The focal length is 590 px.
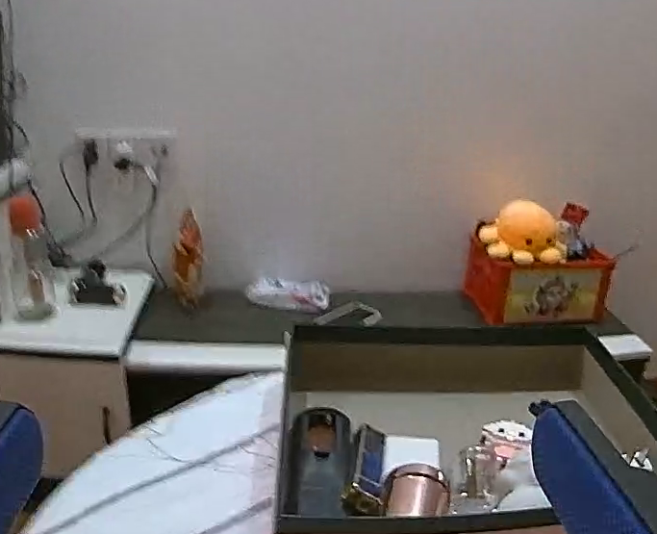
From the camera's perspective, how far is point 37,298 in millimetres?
1139

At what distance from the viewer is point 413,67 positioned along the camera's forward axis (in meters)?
1.329

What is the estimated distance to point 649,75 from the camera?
139.6cm

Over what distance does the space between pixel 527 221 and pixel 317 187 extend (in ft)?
1.638

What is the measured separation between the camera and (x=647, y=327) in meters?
1.677

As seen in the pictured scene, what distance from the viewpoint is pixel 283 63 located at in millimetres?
1294

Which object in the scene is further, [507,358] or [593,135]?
[593,135]

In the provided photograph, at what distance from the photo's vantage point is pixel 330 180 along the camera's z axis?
140.5 centimetres

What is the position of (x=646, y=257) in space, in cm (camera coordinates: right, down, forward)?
(95.1, -1.7, 158.9)

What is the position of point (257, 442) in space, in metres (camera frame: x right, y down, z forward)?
(-0.053, 0.134, 0.439)

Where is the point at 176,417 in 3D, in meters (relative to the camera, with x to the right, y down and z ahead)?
(-0.121, 0.122, 0.458)

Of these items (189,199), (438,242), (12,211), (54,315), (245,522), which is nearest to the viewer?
(245,522)

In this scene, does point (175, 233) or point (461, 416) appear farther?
point (175, 233)

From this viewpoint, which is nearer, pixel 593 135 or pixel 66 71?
pixel 66 71

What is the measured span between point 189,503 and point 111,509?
52 millimetres

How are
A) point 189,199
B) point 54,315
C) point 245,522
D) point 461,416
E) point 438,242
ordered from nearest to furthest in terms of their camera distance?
point 245,522 → point 461,416 → point 54,315 → point 189,199 → point 438,242

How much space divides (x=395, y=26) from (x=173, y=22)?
20.14 inches

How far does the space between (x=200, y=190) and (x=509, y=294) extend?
762 mm

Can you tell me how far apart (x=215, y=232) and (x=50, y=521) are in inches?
44.08

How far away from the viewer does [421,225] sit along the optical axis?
4.829 feet

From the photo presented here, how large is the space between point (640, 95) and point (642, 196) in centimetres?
28.6

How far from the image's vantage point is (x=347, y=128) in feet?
4.477

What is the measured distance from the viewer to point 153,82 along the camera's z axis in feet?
4.179
